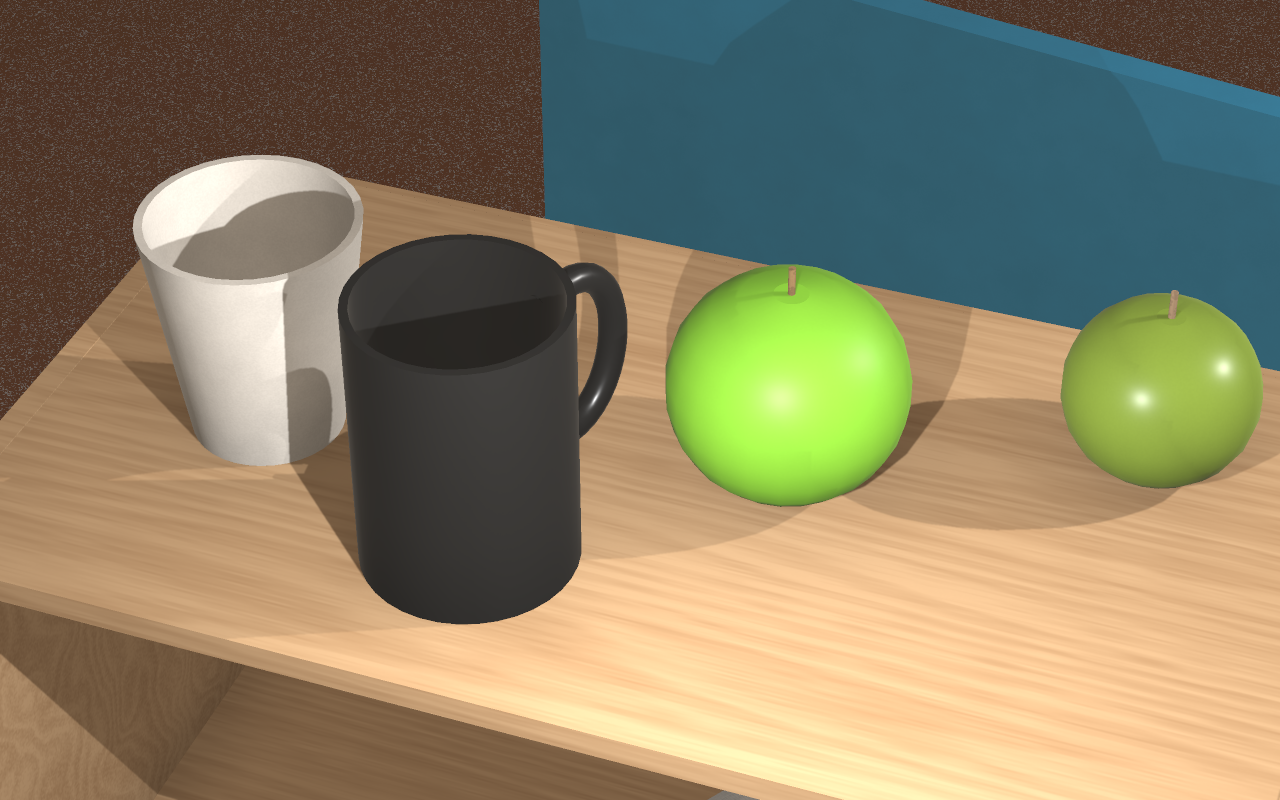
Work out how far the cup @ column 260, row 329 is from the mug @ column 471, row 437. (in inches) No need to be exact. 4
What depth does the camera see the mug @ column 471, row 437 at? (in inches) No need to be exact. 35
Depth to the surface at column 434, row 191, please. (in inches) No need to be exact. 134
